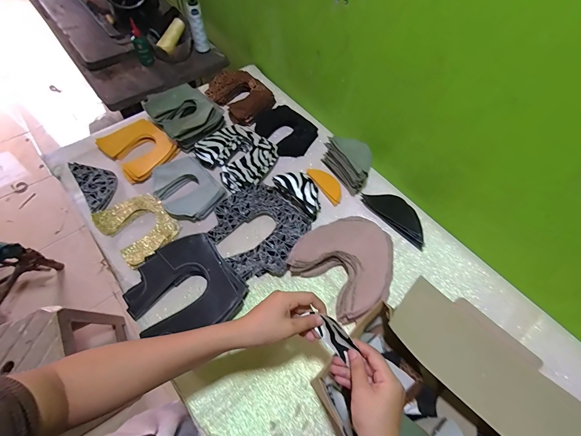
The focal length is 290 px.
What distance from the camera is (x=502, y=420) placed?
1.574 feet

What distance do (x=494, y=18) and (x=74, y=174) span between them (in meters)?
0.831

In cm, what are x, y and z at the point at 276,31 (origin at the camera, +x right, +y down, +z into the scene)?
(-3.7, -47.9, 75.4)

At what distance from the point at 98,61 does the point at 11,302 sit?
1.070 meters

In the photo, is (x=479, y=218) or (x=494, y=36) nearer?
(x=494, y=36)

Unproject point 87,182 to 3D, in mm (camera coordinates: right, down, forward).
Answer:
(-451, -80, 651)

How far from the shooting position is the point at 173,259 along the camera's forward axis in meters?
0.566

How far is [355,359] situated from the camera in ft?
1.214

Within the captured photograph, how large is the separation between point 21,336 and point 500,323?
1.165 m

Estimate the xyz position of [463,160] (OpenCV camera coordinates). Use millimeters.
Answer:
(306, -101, 519)

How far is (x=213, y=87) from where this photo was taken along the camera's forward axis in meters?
0.795

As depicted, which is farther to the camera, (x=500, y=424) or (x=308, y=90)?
(x=308, y=90)

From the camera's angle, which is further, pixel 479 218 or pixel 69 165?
pixel 69 165

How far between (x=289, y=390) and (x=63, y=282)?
1243 millimetres

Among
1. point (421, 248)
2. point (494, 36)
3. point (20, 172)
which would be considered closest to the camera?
point (494, 36)

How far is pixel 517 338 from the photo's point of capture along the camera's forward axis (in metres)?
0.541

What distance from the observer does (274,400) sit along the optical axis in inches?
18.90

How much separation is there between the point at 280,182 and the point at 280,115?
26.3cm

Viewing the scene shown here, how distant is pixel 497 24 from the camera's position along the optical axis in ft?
1.363

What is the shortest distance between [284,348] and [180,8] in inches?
45.86

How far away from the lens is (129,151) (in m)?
0.717

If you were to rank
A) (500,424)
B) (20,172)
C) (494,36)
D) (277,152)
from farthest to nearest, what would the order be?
1. (20,172)
2. (277,152)
3. (500,424)
4. (494,36)

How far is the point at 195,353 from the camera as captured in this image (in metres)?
0.342
